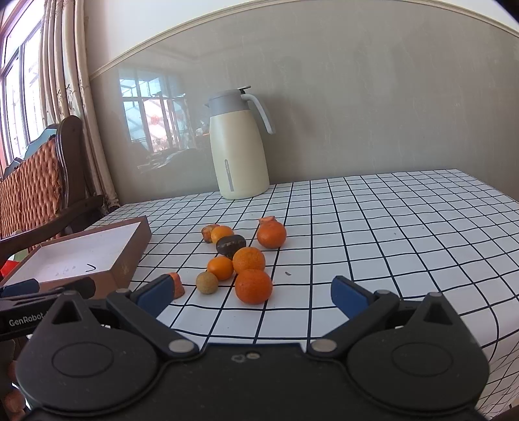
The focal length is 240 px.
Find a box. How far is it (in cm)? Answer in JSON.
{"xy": [107, 253], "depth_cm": 42.1}
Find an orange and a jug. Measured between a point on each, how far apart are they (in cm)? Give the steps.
Orange: pixel (253, 285), depth: about 23.7 cm
Jug: pixel (236, 146), depth: about 54.9 cm
Offset across the image: about 24.0 cm
Depth offset = 54.9 - 23.7 = 31.2 cm
Distance = sqrt(offset across the image^2 + depth offset^2) = sqrt(24.0^2 + 31.2^2) = 39.4 cm
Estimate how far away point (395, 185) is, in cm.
49.5
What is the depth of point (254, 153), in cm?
56.7
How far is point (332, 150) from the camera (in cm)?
62.5
